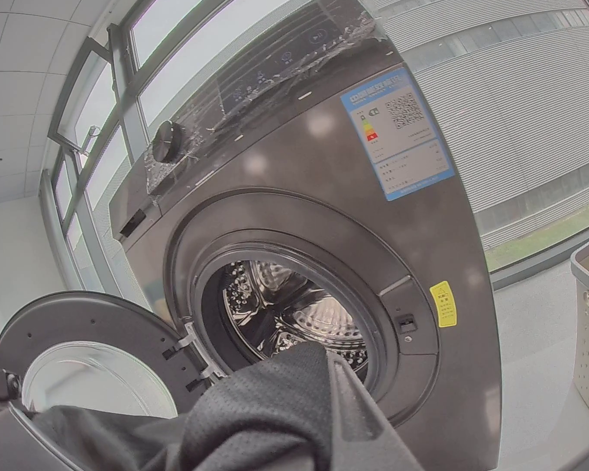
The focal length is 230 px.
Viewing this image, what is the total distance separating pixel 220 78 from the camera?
239mm

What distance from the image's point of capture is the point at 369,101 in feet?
0.59

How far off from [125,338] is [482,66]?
4.733 ft

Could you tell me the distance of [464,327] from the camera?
0.629ft

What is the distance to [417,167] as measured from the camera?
18.1cm

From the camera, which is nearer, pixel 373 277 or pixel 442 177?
pixel 442 177

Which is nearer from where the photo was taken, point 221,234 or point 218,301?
point 221,234

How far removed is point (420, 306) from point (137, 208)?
0.45 meters

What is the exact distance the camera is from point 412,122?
17.2cm

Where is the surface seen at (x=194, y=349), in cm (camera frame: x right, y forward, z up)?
(-20.4, 40.5, -22.7)

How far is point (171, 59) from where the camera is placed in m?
1.23

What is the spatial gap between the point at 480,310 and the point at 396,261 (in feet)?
0.36

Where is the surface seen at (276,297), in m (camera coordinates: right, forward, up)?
(-0.057, 0.679, -0.191)

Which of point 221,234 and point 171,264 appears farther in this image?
point 171,264

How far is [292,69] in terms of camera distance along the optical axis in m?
0.19

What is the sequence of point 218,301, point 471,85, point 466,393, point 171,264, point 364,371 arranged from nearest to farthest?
point 466,393 < point 364,371 < point 171,264 < point 218,301 < point 471,85

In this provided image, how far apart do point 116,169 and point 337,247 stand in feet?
7.12

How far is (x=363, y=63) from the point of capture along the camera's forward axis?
17.3cm

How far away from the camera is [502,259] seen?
773mm

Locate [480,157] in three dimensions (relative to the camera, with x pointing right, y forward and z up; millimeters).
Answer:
(778, 728, 335)

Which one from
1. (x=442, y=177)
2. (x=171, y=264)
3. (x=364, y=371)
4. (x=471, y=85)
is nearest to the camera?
(x=442, y=177)

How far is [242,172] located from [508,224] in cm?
110.9

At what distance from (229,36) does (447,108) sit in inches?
49.04
